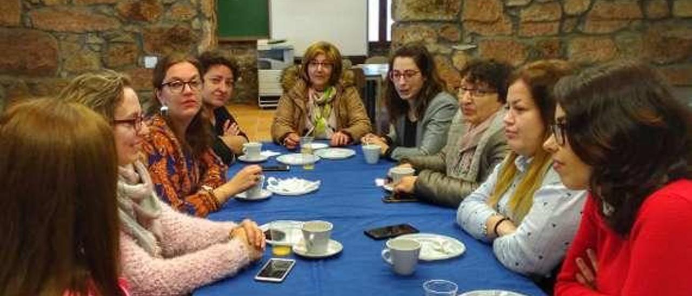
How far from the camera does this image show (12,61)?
4.65 meters

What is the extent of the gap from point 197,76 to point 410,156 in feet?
3.70

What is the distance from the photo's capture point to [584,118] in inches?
50.8

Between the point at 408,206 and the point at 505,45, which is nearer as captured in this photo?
the point at 408,206

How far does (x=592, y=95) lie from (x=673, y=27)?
3.76m

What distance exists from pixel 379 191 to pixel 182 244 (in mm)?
900

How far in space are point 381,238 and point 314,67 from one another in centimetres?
207

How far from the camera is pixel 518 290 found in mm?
1612

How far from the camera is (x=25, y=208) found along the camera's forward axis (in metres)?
1.01

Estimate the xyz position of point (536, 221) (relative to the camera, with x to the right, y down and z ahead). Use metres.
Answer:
(0.50, 0.19, 1.66)

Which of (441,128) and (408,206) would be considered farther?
(441,128)

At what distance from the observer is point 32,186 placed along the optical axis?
39.4 inches

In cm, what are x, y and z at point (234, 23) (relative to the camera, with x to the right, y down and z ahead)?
(-166, -187, 953)

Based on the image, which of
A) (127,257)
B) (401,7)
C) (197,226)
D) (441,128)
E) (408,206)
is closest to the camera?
(127,257)

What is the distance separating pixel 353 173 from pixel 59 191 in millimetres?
2001

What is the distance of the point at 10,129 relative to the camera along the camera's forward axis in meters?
1.02

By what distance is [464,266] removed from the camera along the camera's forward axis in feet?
5.82

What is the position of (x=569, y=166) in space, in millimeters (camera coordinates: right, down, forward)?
(492, 41, 1401)

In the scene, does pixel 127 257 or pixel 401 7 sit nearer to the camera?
pixel 127 257

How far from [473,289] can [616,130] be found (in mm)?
582

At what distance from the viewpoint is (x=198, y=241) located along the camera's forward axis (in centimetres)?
198

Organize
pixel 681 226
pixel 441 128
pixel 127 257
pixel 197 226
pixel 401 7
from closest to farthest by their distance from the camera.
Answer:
pixel 681 226 → pixel 127 257 → pixel 197 226 → pixel 441 128 → pixel 401 7

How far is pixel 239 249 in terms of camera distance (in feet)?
5.75
